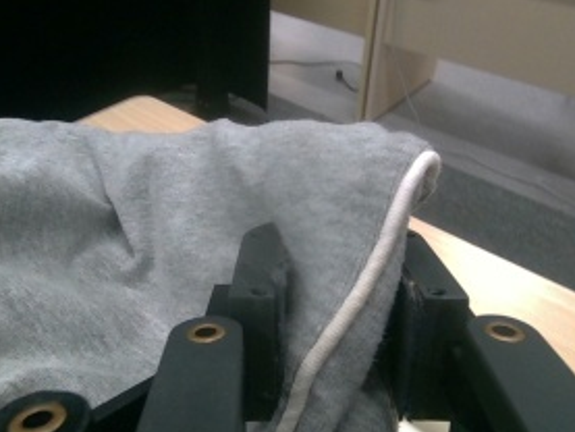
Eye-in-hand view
Can you tell how far the point at <65, 59> is from the camera?
1: 9 ft
2: 14 ft
3: 6 ft
4: 4 ft
4
What distance separates the point at <472, 133> from the point at <260, 381>?
1: 6 ft
2: 3 ft
1
Which is closer: the point at <486, 88>, the point at <260, 381>?
1: the point at <260, 381>
2: the point at <486, 88>
1
How much distance separates the camera from the point at <484, 50>?
1: 5 ft
2: 3 ft
3: 14 ft
4: 8 ft
1
the depth at the point at <517, 67>?
1: 7 ft
2: 10 ft
3: 14 ft
4: 5 ft
4
how far is it the point at <65, 59> to the point at <484, 50>
1: 10 ft
2: 16 ft
3: 4 ft
4: 6 ft
3
From the camera's point of view, is the point at <490, 374> or the point at <472, 133> farther away?
1: the point at <472, 133>
2: the point at <490, 374>
1
Give the 3D distance separating the point at <490, 374> and the point at <486, 88>.
1: 8 ft
2: 5 ft
3: 3 ft
1
